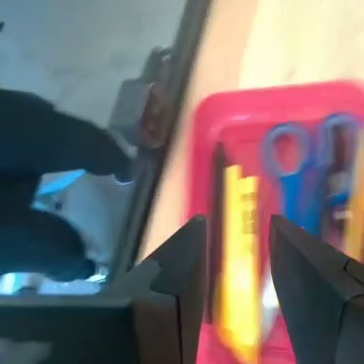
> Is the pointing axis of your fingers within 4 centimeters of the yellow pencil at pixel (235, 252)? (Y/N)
N.
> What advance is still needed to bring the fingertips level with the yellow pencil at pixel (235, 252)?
10.9 centimeters.
